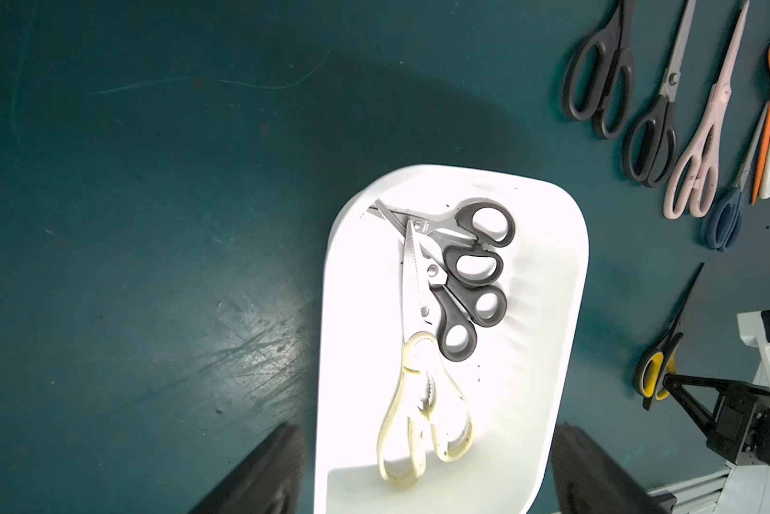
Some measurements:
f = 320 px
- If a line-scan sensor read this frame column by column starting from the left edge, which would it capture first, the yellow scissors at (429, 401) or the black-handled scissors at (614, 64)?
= the yellow scissors
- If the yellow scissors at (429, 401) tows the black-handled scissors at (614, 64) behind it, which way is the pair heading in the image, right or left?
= left
